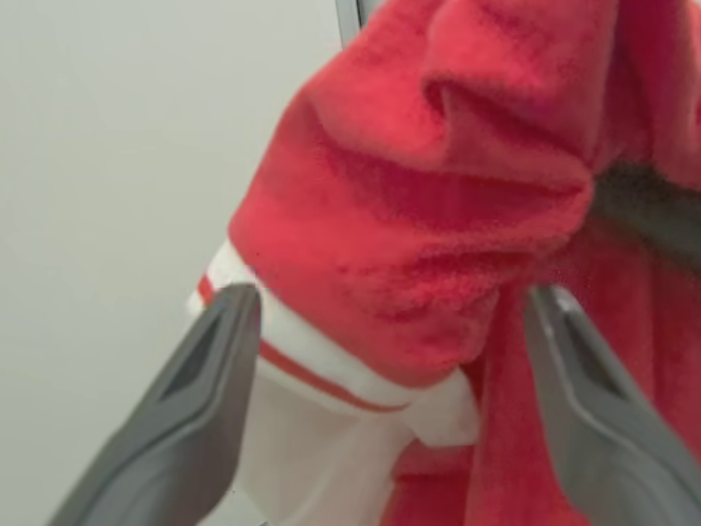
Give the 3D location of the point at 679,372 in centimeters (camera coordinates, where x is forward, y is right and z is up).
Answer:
(14.2, 7.0, -2.4)

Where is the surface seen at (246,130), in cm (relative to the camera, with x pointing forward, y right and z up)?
(68.1, -10.0, 12.9)

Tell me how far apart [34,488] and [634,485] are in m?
0.68

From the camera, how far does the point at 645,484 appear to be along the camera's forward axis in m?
0.07

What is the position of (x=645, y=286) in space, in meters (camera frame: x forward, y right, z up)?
(0.139, 0.062, -0.005)

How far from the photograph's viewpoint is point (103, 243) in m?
0.63

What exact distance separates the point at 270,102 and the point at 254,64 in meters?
0.04

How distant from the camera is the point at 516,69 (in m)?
0.10

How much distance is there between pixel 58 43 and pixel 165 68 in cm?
8.9

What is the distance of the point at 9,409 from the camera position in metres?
0.61

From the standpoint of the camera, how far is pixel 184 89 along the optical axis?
0.64 meters

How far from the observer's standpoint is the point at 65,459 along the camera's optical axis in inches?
25.74

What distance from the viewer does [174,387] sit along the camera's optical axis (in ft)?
0.29

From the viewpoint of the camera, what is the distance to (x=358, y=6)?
729 millimetres

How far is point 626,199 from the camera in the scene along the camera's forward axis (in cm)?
13.7
